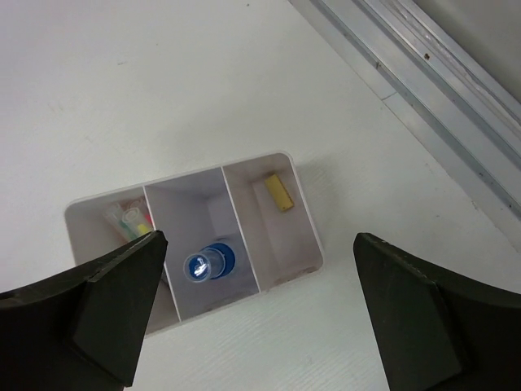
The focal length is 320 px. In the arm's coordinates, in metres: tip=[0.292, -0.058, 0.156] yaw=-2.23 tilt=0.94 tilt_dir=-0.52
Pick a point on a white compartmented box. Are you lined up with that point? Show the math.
White compartmented box: at (221, 201)
Going straight down, the gripper lands at: (291, 228)
Gap right in the image ≈ -0.068 m
Gap up in the image ≈ 0.026 m
Image right, in the arm's axes = (cos(yaw), sin(yaw)) = (cos(-2.23), sin(-2.23)) = (-0.612, -0.790)
Image up, in the arm's axes = (-sin(yaw), cos(yaw)) = (0.790, -0.612)
Move = gap right × image right + gap up × image up = -0.068 × (-0.612, -0.790) + 0.026 × (0.790, -0.612) = (0.062, 0.038) m
New position = tip + move = (0.292, -0.058) + (0.062, 0.038) = (0.354, -0.020) m
Length of the move = √(0.062² + 0.038²) = 0.073 m
Lined up (within 0.02 m)? 0.073 ≥ 0.02, so no
